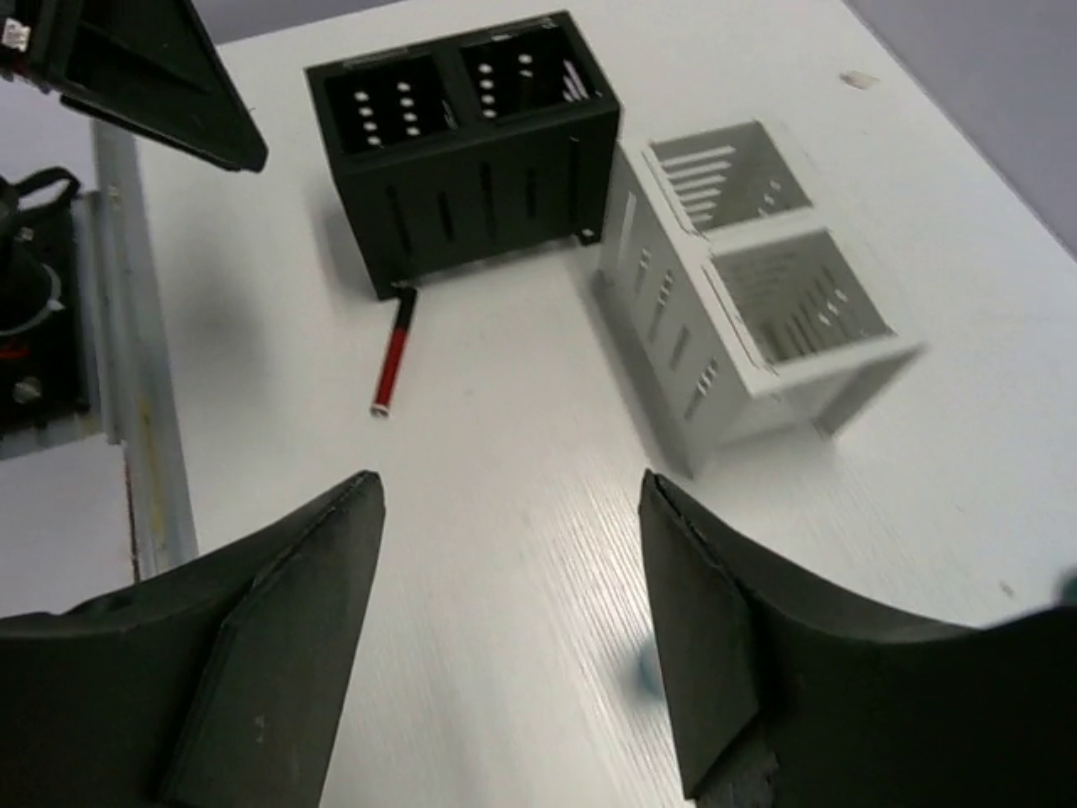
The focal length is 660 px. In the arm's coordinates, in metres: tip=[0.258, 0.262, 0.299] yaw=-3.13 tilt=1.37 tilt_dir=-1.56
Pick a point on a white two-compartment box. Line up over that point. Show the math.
White two-compartment box: pixel (751, 285)
Going straight down, the gripper lands at: (519, 655)
Gap right in the image: about 0.140 m
Gap up in the image: about 0.205 m
Image right, in the arm's axes = (cos(yaw), sin(yaw)) = (cos(-3.13), sin(-3.13)) = (-1.000, -0.012)
Image up, in the arm's axes = (-sin(yaw), cos(yaw)) = (0.012, -1.000)
Move = gap right * image right + gap up * image up = 0.140 * (-1.000, -0.012) + 0.205 * (0.012, -1.000) = (-0.138, -0.207) m
Goal = tip + move = (0.258, 0.262) + (-0.138, -0.207) = (0.120, 0.055) m
Distance to move = sqrt((-0.138)^2 + (-0.207)^2) = 0.249 m
Lined up before the move (within 0.02 m)? 0.249 >= 0.02, so no
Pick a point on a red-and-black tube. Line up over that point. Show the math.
Red-and-black tube: pixel (391, 364)
Going straight down, the gripper lands at: (519, 655)
Gap right in the image: about -0.098 m
Gap up in the image: about 0.198 m
Image right, in the arm's axes = (cos(yaw), sin(yaw)) = (cos(-3.13), sin(-3.13)) = (-1.000, -0.012)
Image up, in the arm's axes = (-sin(yaw), cos(yaw)) = (0.012, -1.000)
Move = gap right * image right + gap up * image up = -0.098 * (-1.000, -0.012) + 0.198 * (0.012, -1.000) = (0.100, -0.197) m
Goal = tip + move = (0.258, 0.262) + (0.100, -0.197) = (0.358, 0.065) m
Distance to move = sqrt(0.100^2 + (-0.197)^2) = 0.221 m
Lined up before the move (within 0.02 m)? 0.221 >= 0.02, so no
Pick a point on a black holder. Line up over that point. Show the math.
Black holder: pixel (463, 145)
Going straight down, the gripper lands at: (519, 655)
Gap right in the image: about -0.040 m
Gap up in the image: about 0.279 m
Image right, in the arm's axes = (cos(yaw), sin(yaw)) = (cos(-3.13), sin(-3.13)) = (-1.000, -0.012)
Image up, in the arm's axes = (-sin(yaw), cos(yaw)) = (0.012, -1.000)
Move = gap right * image right + gap up * image up = -0.040 * (-1.000, -0.012) + 0.279 * (0.012, -1.000) = (0.043, -0.279) m
Goal = tip + move = (0.258, 0.262) + (0.043, -0.279) = (0.301, -0.017) m
Distance to move = sqrt(0.043^2 + (-0.279)^2) = 0.282 m
Lined up before the move (within 0.02 m)? 0.282 >= 0.02, so no
